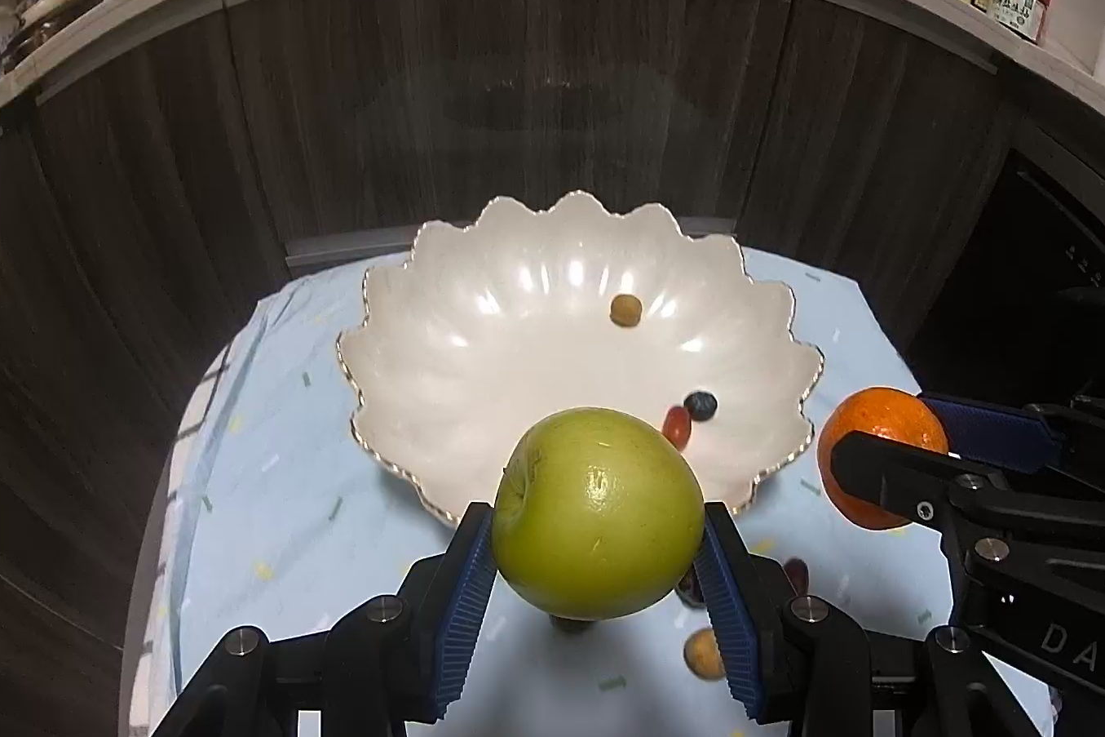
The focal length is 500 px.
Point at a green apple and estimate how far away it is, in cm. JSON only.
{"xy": [597, 511], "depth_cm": 9.2}
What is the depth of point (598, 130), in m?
0.496
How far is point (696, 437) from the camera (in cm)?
31.1
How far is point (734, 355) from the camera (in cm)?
34.1
